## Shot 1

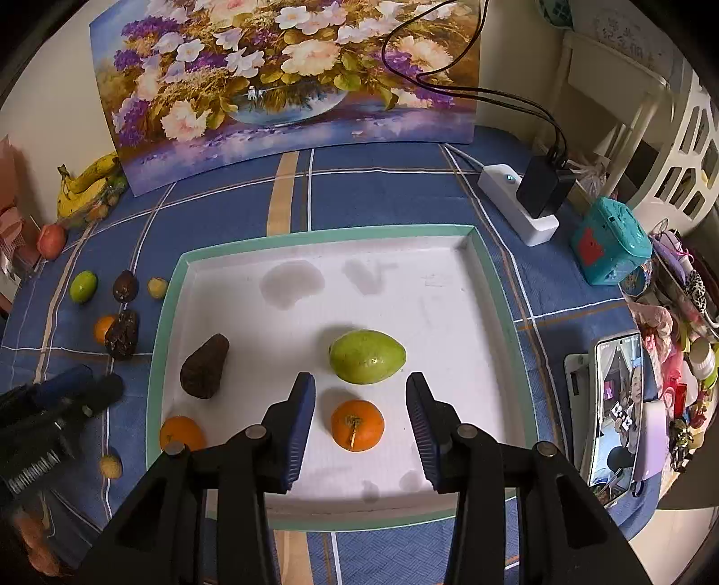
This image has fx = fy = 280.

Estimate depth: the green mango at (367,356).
17.7 cm
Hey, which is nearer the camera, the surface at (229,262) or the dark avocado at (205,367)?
The dark avocado at (205,367)
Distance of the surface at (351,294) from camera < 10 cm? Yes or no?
No
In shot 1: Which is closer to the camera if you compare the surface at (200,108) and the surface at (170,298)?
The surface at (170,298)
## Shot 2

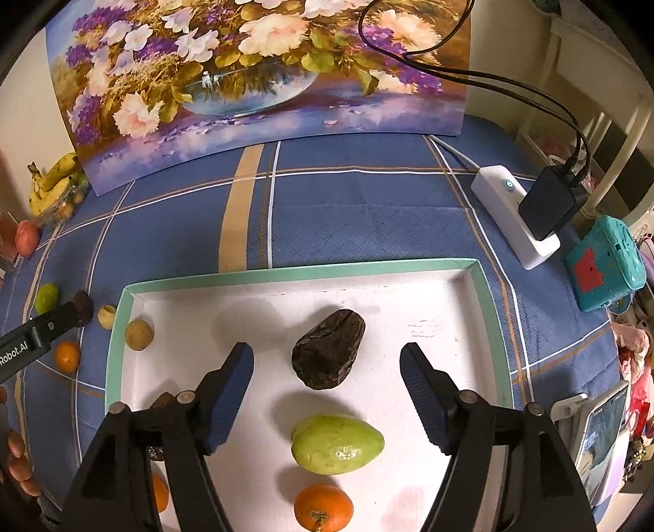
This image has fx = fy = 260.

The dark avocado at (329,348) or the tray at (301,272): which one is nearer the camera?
The dark avocado
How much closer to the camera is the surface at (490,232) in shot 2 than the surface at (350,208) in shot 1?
6.7 cm
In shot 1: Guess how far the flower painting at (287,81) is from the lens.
26.8 cm
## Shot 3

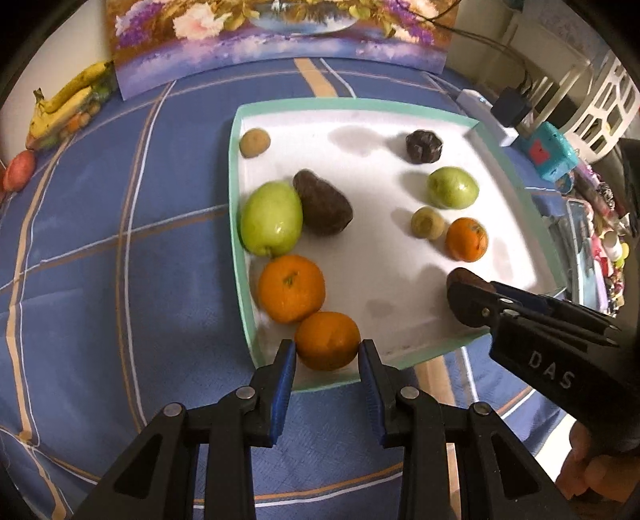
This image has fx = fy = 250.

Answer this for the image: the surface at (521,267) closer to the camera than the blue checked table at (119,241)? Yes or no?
No
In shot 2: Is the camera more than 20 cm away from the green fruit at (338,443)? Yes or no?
No
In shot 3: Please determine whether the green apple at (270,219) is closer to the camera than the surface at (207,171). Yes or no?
Yes
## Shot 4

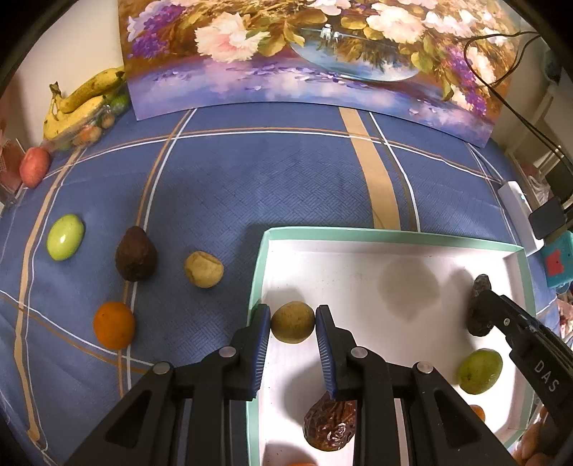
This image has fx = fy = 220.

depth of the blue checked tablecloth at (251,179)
17.6 cm
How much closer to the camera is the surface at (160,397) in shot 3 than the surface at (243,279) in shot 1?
12.4 cm
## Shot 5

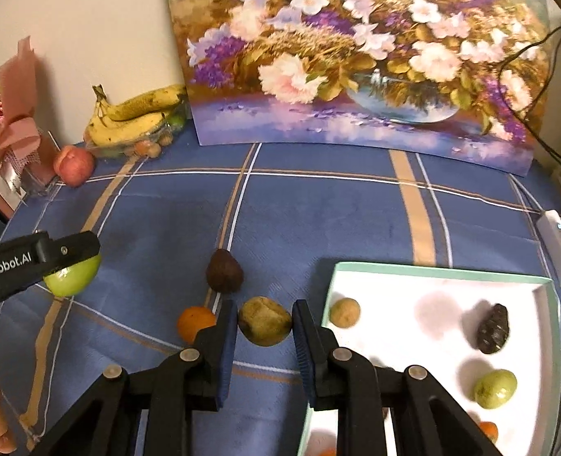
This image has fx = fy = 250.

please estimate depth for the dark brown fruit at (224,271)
21.8 cm
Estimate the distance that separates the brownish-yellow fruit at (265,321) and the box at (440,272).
17.8 cm
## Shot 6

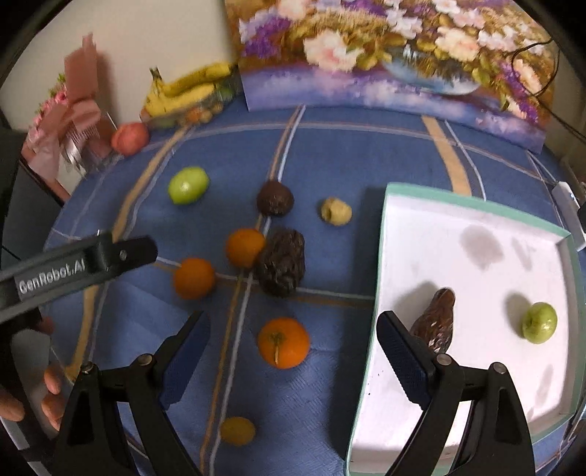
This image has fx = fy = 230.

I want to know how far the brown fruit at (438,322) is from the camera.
11.6 cm
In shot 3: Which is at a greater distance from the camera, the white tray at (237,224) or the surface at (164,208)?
The surface at (164,208)
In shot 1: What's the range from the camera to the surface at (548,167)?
19.6 cm
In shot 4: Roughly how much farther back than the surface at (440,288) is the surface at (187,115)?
6.9 cm
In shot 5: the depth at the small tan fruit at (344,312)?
19.1 cm
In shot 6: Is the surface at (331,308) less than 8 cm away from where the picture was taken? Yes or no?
No
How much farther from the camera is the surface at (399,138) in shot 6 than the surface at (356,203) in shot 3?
5.4 cm
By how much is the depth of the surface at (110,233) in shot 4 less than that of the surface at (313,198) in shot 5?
13.3 cm
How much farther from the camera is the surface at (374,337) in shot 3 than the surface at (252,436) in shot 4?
6.6 cm
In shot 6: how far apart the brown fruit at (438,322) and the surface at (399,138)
22.8 cm
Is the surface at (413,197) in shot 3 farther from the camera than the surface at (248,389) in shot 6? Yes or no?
Yes
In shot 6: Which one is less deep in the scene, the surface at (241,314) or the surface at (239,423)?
The surface at (239,423)
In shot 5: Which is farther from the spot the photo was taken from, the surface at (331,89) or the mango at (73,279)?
The surface at (331,89)
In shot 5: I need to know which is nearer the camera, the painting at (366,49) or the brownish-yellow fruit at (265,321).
The brownish-yellow fruit
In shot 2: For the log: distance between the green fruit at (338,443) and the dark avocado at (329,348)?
5.5 cm
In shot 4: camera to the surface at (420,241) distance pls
14.6 cm
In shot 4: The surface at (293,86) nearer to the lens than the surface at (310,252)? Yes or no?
No
